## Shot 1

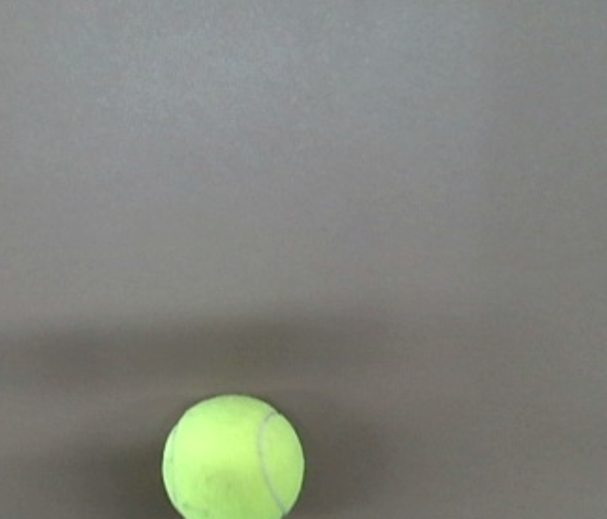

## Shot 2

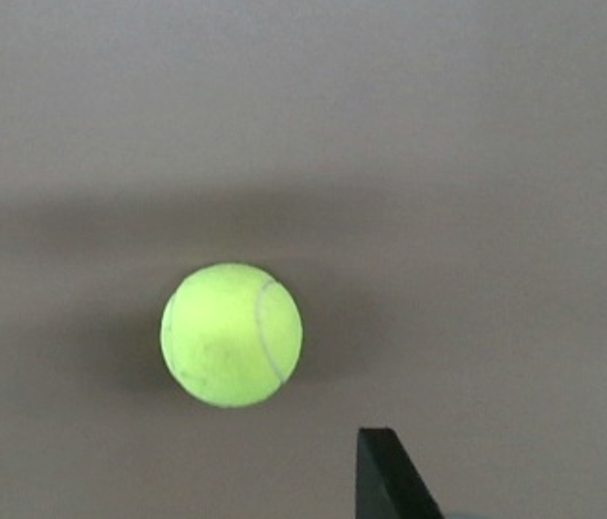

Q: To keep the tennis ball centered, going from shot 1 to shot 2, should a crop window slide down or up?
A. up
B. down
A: A
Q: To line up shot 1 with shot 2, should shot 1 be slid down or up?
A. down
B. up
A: B
